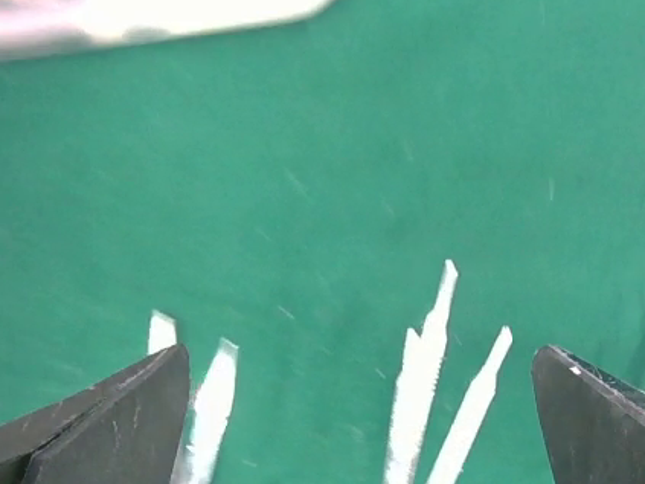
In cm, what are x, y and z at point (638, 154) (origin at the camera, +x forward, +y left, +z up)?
(27.6, -14.9, 4.1)

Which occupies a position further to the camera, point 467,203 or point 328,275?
point 328,275

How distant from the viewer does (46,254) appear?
1.179 ft

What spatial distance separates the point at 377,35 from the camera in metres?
0.302

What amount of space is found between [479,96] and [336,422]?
0.185 metres

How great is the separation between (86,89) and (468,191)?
215mm

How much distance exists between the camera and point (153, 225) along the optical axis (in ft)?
1.118

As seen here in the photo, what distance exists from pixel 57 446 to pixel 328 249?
0.235 m

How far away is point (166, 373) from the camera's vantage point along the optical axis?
0.437 ft

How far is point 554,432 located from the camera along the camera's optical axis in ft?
0.422

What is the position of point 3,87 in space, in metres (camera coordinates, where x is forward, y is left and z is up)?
(0.356, 0.179, 0.086)

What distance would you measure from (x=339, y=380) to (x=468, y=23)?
7.56 inches

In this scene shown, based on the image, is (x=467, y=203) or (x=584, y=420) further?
(x=467, y=203)

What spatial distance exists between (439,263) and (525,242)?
4.4 centimetres

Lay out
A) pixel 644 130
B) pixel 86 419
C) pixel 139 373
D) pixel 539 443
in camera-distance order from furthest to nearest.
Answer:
pixel 539 443 > pixel 644 130 > pixel 139 373 > pixel 86 419

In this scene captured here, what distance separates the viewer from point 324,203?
316 millimetres

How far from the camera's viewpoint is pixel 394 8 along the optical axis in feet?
0.980

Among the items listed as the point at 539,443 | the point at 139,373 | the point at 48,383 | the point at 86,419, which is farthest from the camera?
the point at 48,383

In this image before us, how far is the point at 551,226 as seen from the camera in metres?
0.288

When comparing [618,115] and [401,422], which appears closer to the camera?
[618,115]

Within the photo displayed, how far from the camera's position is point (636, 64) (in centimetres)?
27.3

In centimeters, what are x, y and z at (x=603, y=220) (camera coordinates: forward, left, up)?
(28.2, -13.6, 1.1)

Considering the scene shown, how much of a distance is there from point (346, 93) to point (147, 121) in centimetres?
11.1
